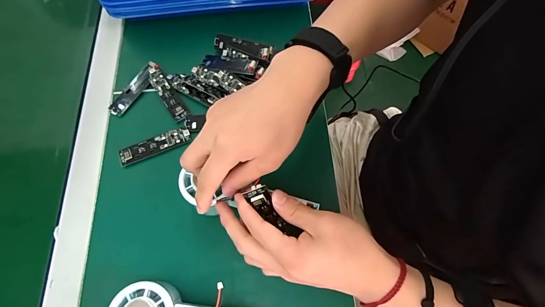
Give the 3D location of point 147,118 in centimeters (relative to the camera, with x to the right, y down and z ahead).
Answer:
(-17.0, -4.7, 40.9)

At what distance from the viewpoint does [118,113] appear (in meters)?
0.41

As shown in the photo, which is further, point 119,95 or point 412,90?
point 412,90

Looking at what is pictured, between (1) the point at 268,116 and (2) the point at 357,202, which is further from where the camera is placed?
(2) the point at 357,202

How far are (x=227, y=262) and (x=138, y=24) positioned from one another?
15.39 inches

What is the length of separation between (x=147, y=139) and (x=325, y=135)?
9.64 inches

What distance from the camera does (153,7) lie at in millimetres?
437

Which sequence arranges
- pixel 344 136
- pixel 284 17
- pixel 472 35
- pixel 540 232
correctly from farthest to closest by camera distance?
pixel 344 136, pixel 284 17, pixel 540 232, pixel 472 35

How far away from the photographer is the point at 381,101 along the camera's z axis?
698 mm

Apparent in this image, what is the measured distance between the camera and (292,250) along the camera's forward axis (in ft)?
0.83

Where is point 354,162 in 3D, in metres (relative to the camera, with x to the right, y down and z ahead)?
(0.145, 0.016, 0.529)

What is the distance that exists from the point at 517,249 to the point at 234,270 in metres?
0.27

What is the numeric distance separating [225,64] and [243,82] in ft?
0.14

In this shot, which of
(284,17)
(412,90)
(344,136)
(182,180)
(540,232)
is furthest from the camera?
(412,90)

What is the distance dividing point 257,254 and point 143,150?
0.701 feet

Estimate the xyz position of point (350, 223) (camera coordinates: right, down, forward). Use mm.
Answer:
(70, 63, 268)

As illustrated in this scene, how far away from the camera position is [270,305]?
326mm

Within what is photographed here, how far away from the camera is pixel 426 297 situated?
250 mm

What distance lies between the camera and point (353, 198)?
0.53 metres

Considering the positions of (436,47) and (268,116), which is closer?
(268,116)

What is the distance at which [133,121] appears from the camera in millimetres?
409

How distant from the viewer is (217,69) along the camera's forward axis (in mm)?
421

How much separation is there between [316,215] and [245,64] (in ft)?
0.80
